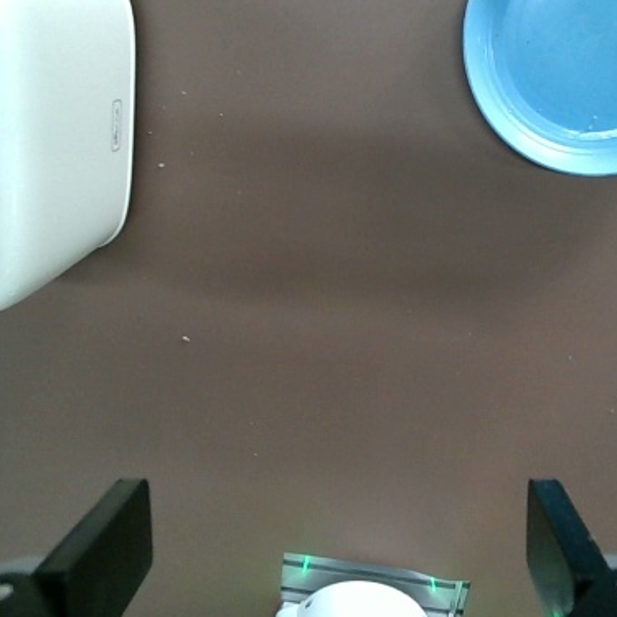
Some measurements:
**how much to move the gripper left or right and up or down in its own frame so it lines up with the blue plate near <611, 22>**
It's 17.4 cm right and 19.9 cm up in the gripper's frame.

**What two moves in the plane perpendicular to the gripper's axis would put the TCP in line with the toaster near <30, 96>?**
In gripper coordinates, pointing the fingers straight at the toaster near <30, 96> calls for a shift of 18.6 cm left and 13.1 cm up.

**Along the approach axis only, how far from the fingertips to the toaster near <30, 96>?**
20.2 cm.

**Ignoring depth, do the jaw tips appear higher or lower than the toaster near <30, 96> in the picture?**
The jaw tips are lower in the picture.

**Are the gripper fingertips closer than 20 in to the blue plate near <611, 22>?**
Yes.

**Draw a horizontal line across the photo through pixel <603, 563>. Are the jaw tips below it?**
No.

